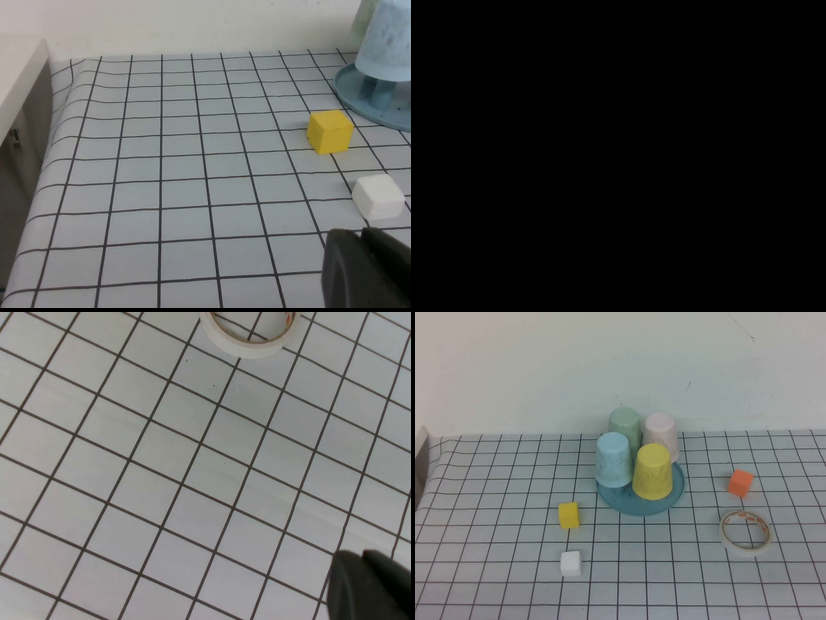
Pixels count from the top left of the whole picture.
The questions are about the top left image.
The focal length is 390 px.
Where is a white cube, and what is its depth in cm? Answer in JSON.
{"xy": [379, 197], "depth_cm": 38.3}
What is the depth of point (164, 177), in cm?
44.6
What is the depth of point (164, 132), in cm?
51.4
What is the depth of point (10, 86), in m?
0.550
